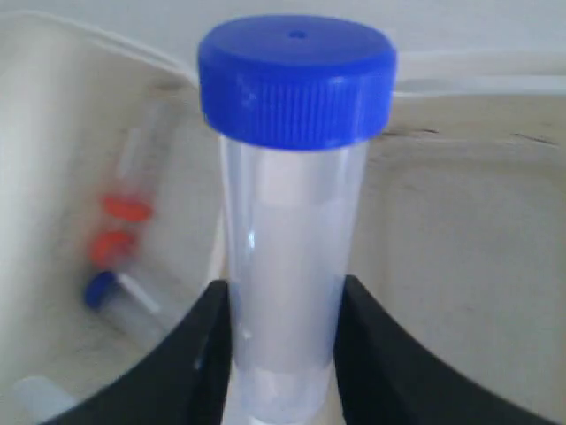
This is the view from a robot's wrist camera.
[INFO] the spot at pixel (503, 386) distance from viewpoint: 27.6 cm
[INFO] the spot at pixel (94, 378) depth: 32.6 cm
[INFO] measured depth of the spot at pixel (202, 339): 8.3 cm
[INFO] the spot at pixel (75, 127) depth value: 31.0 cm
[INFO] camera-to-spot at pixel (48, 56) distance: 25.8 cm
